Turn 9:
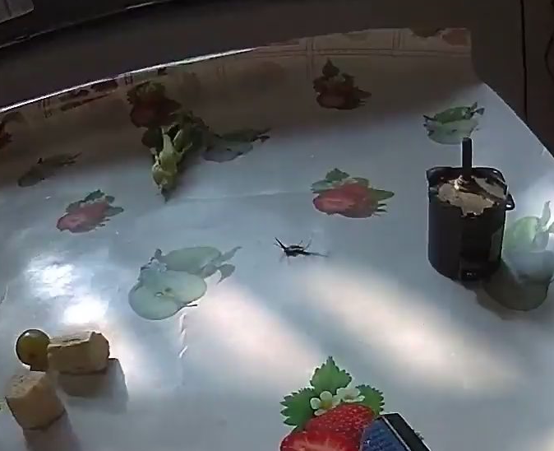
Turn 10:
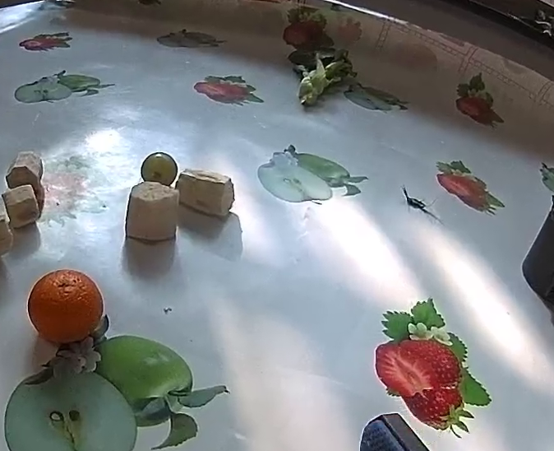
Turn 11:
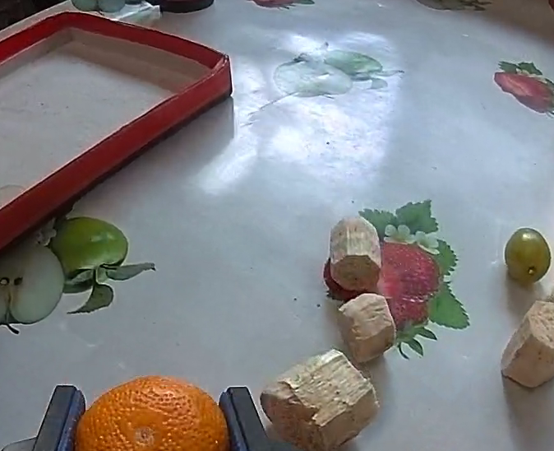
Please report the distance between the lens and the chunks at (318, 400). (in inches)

6.5 inches.

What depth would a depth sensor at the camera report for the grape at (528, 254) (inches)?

9.1 inches.

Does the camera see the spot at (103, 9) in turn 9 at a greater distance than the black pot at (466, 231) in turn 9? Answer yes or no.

Yes.

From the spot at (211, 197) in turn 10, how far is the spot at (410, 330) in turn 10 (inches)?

6.0 inches.

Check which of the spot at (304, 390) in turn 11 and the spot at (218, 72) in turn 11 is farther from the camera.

The spot at (218, 72) in turn 11.

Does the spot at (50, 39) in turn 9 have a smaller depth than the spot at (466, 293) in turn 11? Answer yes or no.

No.

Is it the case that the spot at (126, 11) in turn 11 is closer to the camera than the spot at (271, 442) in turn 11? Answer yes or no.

No.

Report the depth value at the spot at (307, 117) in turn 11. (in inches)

13.2 inches.

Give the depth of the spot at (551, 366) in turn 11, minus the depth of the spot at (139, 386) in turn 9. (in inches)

-4.4 inches.

